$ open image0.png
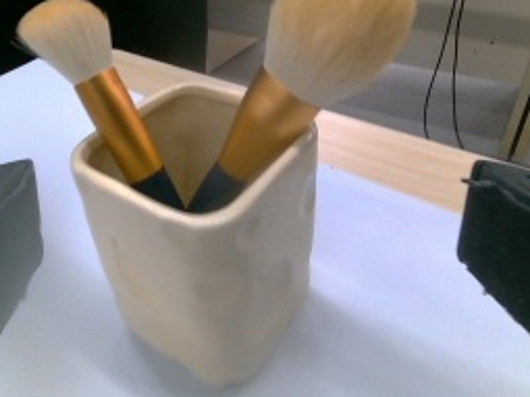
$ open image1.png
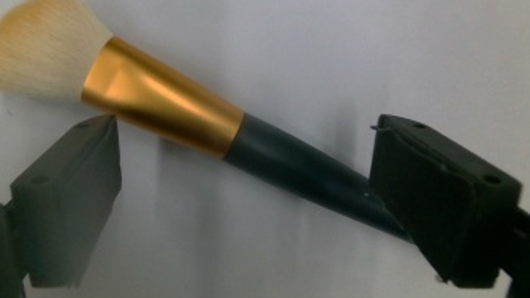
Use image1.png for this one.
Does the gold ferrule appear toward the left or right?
Left.

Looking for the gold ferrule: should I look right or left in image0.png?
Left.

